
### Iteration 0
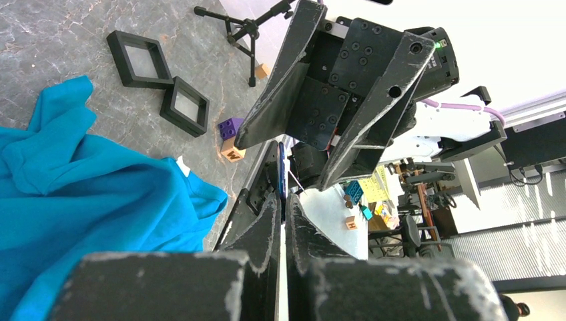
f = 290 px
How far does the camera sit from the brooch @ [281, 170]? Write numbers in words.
fourteen centimetres
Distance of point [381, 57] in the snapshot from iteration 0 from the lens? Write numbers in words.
twenty centimetres

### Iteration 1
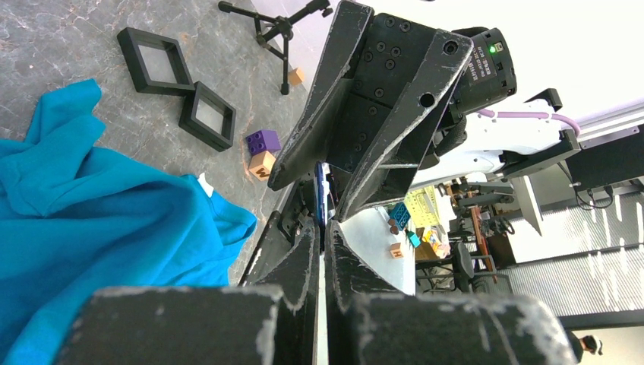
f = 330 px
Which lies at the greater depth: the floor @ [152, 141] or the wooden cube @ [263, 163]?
the wooden cube
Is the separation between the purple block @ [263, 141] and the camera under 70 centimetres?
yes
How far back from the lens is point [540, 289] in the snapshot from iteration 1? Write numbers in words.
three hundred eighty-eight centimetres

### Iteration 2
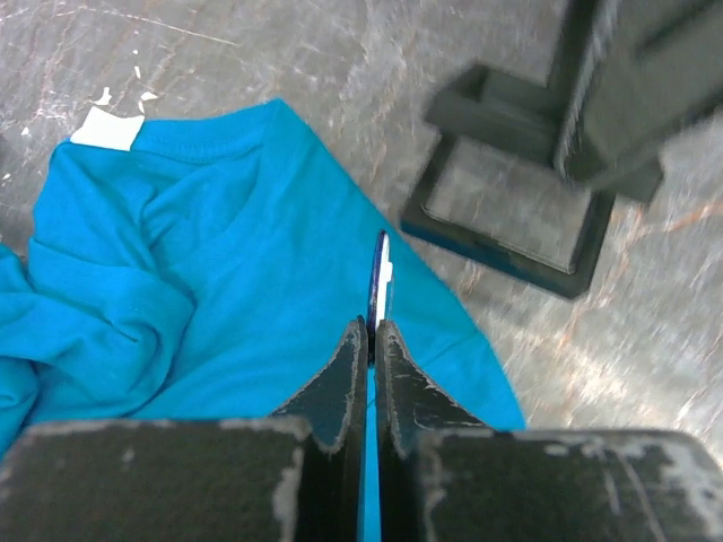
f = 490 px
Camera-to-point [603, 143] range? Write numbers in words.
twelve centimetres
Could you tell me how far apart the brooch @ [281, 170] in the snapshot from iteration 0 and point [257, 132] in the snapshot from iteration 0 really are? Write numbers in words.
five centimetres

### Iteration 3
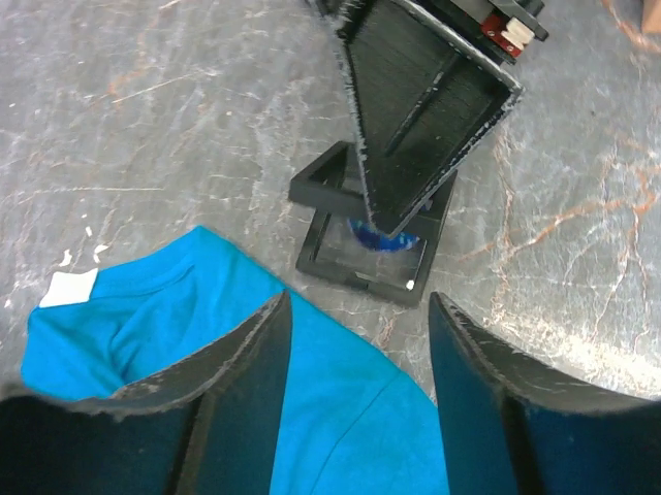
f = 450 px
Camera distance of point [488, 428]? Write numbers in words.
eight centimetres

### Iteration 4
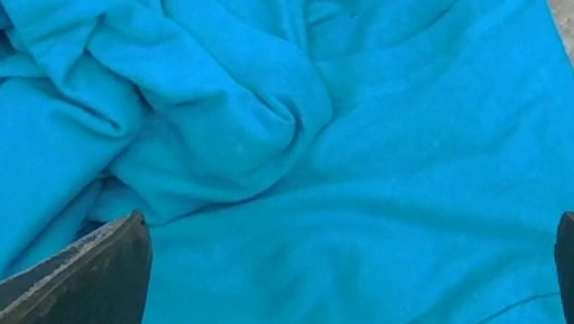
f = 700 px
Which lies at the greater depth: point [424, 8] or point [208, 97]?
point [424, 8]
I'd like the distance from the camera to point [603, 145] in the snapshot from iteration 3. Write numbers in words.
twenty-three centimetres
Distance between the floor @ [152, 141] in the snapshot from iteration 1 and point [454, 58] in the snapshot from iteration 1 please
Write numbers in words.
thirty-two centimetres
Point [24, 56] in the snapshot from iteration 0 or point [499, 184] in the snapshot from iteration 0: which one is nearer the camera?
point [24, 56] in the snapshot from iteration 0
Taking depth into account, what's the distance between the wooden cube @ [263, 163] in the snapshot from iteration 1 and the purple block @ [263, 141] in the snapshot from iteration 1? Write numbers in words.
four centimetres
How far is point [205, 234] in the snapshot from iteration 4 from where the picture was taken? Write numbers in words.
twenty-four centimetres
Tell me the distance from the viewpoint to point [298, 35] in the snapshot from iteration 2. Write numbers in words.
twenty-six centimetres
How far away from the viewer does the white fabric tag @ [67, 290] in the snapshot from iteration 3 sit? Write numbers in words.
twenty-seven centimetres
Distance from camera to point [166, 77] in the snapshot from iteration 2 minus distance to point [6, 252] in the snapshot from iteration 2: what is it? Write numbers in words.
five centimetres
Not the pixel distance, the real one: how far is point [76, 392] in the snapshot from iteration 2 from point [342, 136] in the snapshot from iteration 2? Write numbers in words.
sixteen centimetres
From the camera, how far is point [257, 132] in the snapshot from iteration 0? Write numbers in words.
eighteen centimetres
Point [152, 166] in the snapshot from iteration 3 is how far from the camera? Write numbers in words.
thirty-one centimetres
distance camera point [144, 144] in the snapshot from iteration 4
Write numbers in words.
twenty-four centimetres
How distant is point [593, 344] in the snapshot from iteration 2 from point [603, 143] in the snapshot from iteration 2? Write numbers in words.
eleven centimetres
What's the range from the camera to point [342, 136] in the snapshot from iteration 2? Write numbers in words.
twenty-four centimetres
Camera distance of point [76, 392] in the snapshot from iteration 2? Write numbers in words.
twenty-one centimetres
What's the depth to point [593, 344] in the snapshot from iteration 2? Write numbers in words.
twenty centimetres
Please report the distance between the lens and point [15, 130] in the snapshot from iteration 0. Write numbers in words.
twenty-five centimetres
